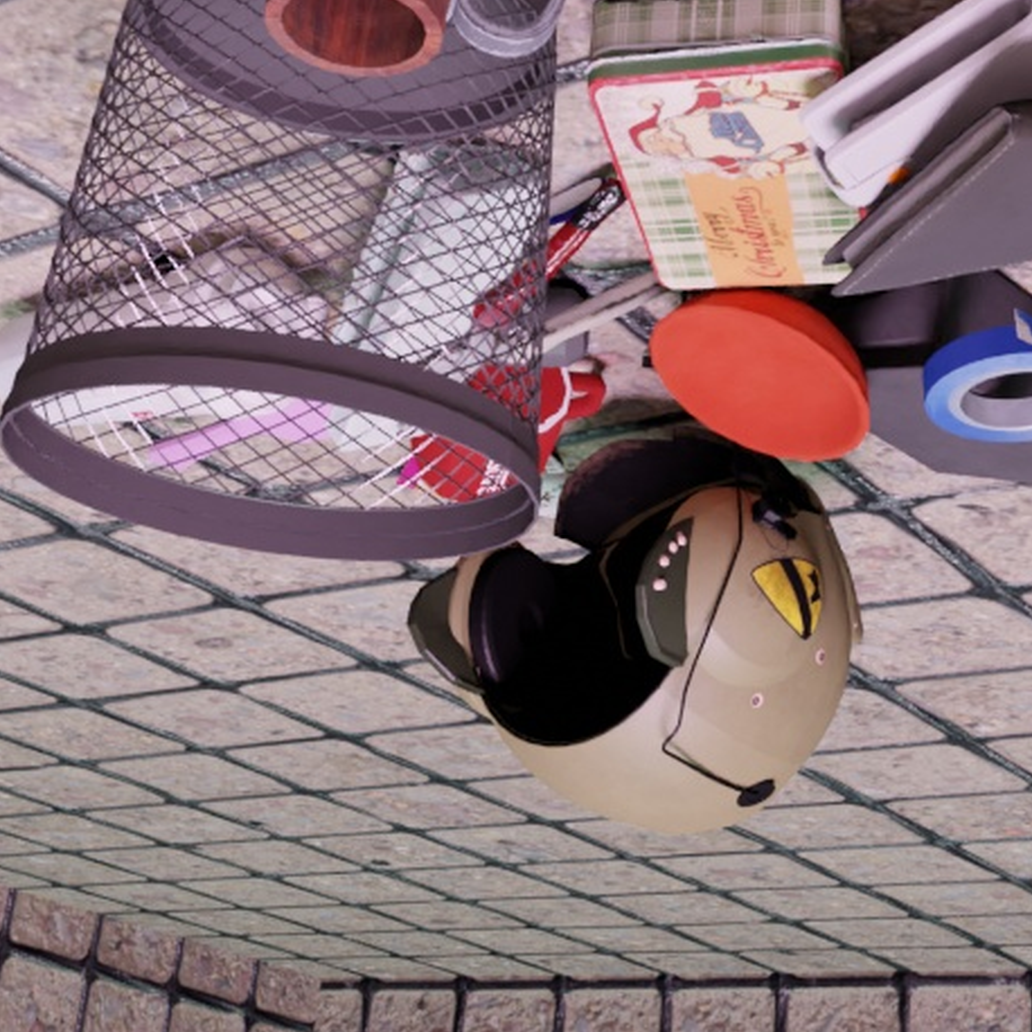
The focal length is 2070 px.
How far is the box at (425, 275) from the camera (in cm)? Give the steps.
Opposite edges: (460, 143), (460, 382)
Actual size ~ 12.5 cm
Apparent size = 382 - 143 = 239 px
Depth = focal length * actual size / apparent size = 2070 * 12.5 / 239 = 108.3 cm
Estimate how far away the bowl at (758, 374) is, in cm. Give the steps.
Opposite edges: (654, 328), (869, 427)
Actual size ~ 12.4 cm
Apparent size = sqrt((869 - 654)**2 + (427 - 328)**2) = 237 px
Depth = focal length * actual size / apparent size = 2070 * 12.4 / 237 = 108.3 cm
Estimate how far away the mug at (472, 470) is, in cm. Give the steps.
Opposite edges: (404, 479), (602, 373)
Actual size ~ 13.3 cm
Apparent size = sqrt((602 - 404)**2 + (479 - 373)**2) = 225 px
Depth = focal length * actual size / apparent size = 2070 * 13.3 / 225 = 122.4 cm
